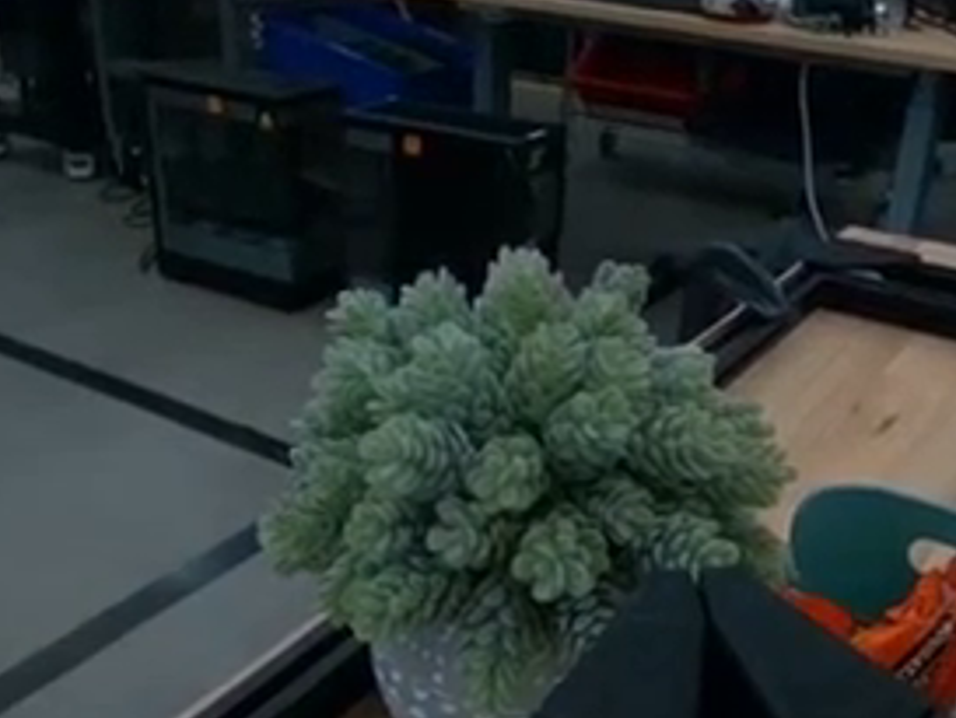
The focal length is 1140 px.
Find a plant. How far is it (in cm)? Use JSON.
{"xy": [527, 464], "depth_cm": 27.2}
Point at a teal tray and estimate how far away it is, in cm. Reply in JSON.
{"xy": [863, 523], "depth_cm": 38.2}
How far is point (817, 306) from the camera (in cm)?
70.2
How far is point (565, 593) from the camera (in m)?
0.26
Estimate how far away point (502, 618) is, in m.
0.27
